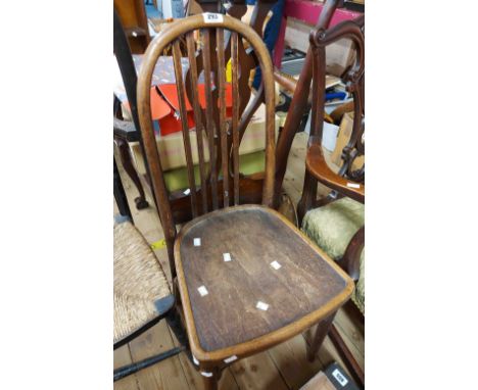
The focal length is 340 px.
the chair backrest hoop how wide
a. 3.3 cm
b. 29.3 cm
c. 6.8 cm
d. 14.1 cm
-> b.
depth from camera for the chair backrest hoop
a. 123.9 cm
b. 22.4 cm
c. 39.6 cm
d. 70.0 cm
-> d.
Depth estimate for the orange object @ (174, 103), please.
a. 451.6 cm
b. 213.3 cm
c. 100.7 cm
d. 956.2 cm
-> c.
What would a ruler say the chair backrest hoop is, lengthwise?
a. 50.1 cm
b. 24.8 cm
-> a.
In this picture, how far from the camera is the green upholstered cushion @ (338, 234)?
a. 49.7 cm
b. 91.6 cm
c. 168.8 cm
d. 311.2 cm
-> b.
